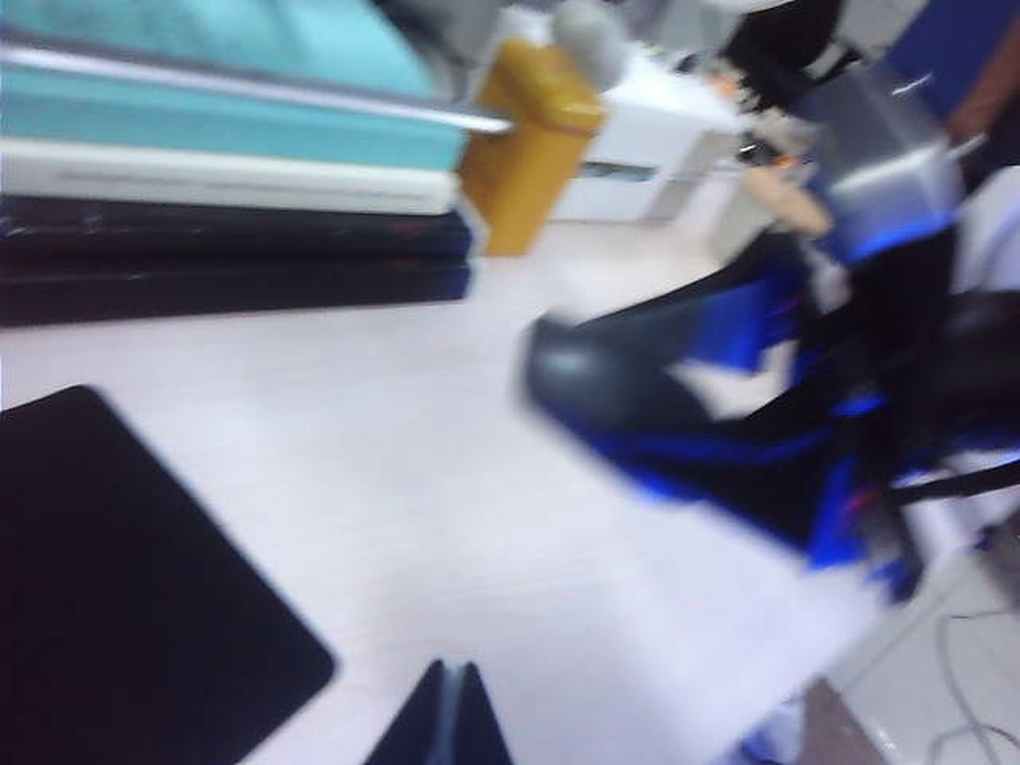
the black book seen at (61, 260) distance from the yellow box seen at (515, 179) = 292 millimetres
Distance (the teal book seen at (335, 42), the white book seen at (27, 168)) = 207 millimetres
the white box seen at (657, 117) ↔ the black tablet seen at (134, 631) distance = 532 millimetres
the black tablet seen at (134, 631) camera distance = 275 millimetres
